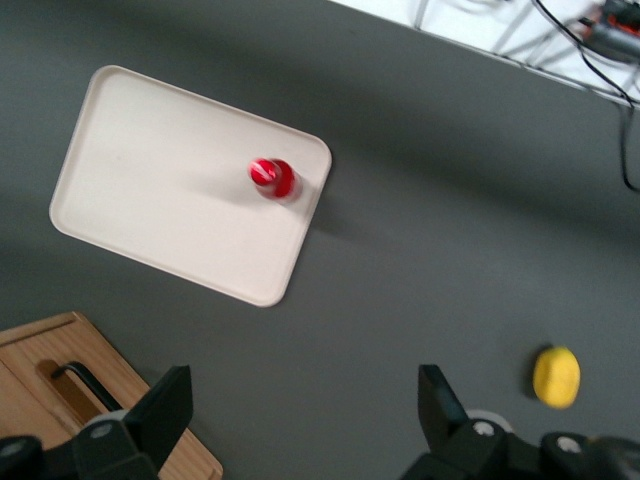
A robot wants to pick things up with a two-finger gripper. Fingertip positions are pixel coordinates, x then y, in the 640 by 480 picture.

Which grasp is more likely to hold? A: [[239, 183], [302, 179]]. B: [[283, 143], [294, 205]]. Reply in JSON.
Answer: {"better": "A", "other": "slips"}

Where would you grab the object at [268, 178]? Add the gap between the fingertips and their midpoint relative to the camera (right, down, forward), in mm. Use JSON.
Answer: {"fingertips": [[267, 145], [274, 208]], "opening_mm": 77, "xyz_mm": [-65, -78, 472]}

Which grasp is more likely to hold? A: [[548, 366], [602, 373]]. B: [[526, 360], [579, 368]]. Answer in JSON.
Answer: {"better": "B", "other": "finger_hits_object"}

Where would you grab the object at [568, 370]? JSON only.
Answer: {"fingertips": [[522, 365], [580, 370]]}

